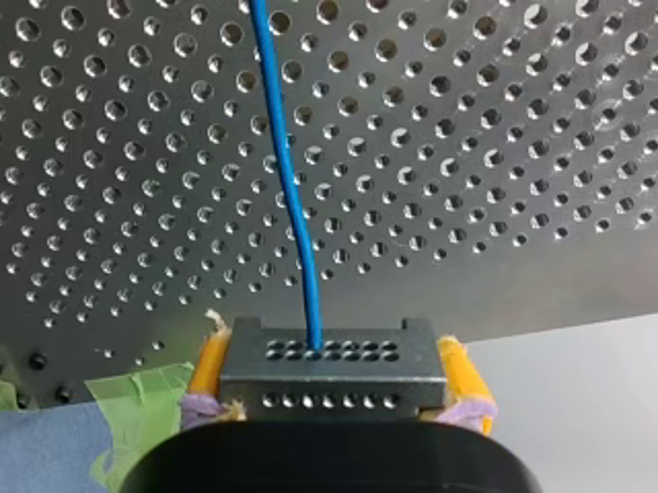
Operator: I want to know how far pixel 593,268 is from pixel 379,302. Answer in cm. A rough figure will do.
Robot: About 11 cm.
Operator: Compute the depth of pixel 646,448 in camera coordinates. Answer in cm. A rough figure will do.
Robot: About 43 cm.
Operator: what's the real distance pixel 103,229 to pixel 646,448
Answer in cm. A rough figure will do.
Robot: About 38 cm.
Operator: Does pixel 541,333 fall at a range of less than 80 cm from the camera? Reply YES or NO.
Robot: YES.
